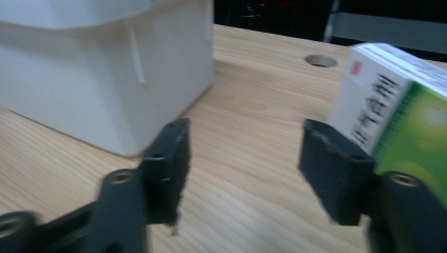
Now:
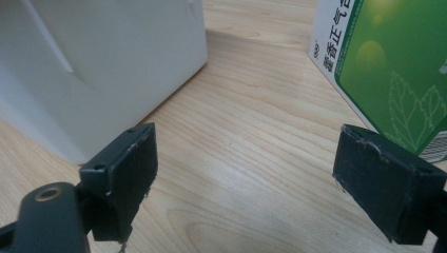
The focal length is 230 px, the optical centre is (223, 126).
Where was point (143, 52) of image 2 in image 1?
hidden
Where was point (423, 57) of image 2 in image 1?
out of view
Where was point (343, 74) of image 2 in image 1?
hidden
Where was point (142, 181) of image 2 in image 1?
on the gripper
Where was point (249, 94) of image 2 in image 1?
[264, 195]
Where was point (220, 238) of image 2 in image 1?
out of view
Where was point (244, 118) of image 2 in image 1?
[263, 234]
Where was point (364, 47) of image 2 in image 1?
[404, 166]
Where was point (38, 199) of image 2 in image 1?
on the gripper
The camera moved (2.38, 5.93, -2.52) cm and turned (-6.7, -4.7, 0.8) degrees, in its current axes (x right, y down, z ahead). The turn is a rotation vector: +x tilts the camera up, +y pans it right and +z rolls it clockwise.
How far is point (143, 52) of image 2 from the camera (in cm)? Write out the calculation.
Match in image 1: hidden, so can't triangulate
Depth by eye ≈ 15.7 cm
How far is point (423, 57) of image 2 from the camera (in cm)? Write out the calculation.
Match in image 1: out of view, so can't triangulate
Depth by eye ≈ 11.3 cm
